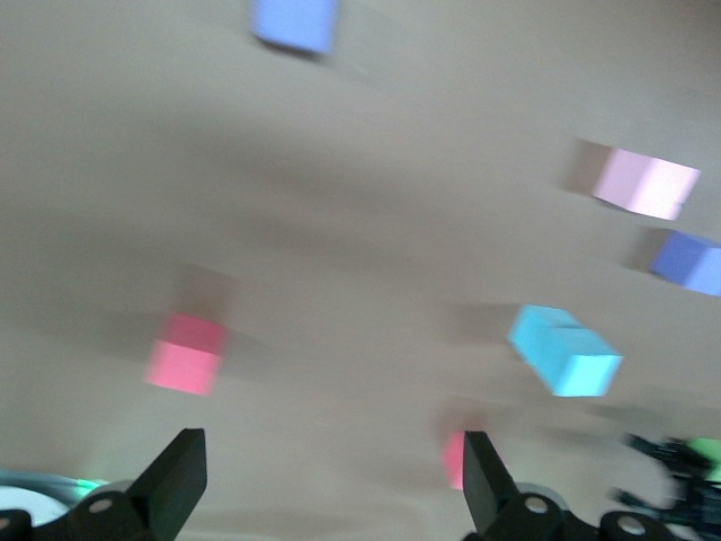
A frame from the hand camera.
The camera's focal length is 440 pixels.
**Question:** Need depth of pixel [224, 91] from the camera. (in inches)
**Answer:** 16.4 inches

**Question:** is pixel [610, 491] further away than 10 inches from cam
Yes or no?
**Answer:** yes

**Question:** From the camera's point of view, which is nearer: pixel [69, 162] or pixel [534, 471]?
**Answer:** pixel [69, 162]

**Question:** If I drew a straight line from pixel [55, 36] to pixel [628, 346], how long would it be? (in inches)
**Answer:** 31.1 inches

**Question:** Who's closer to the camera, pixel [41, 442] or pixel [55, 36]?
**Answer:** pixel [55, 36]

